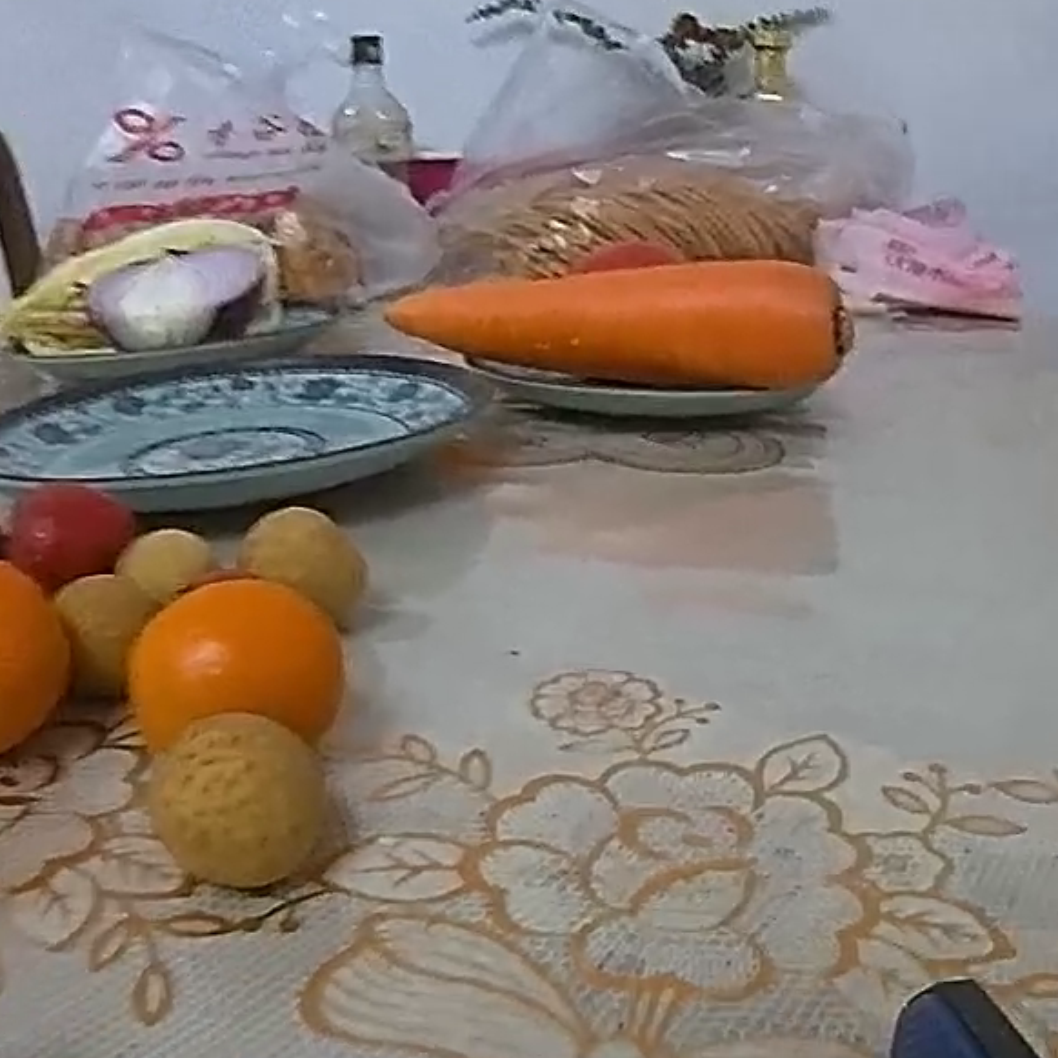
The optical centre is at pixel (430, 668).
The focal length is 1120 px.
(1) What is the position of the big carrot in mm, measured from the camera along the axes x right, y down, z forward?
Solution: (86, -118, 360)
